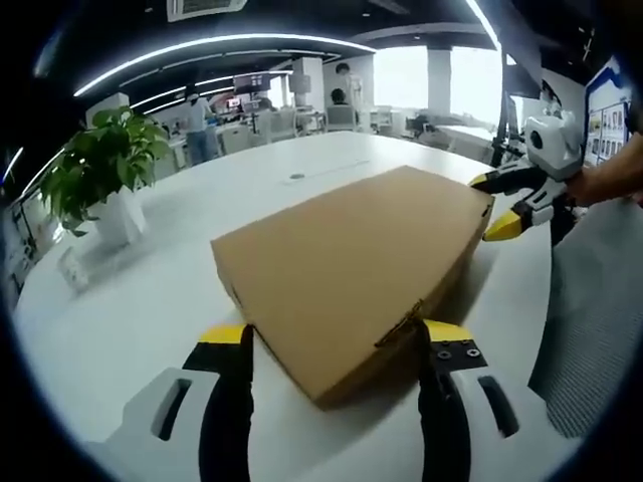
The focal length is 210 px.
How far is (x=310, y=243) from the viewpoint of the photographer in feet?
0.53

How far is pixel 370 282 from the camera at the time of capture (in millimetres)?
128

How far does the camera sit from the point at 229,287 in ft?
0.47

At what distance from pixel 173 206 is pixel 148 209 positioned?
0.13 meters

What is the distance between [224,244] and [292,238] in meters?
0.06

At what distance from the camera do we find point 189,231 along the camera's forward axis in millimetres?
353

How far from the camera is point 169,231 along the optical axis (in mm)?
357

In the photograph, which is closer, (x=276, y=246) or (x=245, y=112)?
(x=276, y=246)

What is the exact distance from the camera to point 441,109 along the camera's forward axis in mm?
3848

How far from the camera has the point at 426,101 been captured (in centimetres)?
401.2

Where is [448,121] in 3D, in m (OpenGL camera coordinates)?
(2.612, 2.491, -3.720)

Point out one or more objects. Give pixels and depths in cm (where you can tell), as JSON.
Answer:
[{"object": "closed shoe box", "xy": [352, 266], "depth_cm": 14.0}, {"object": "desk", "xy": [131, 311]}]

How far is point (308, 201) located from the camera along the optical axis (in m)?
0.21

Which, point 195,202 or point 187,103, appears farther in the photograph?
point 187,103

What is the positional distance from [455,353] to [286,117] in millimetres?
3228

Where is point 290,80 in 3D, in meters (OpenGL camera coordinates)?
(-0.711, 2.739, -3.072)

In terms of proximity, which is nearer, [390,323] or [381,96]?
[390,323]

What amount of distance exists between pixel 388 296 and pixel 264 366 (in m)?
0.13
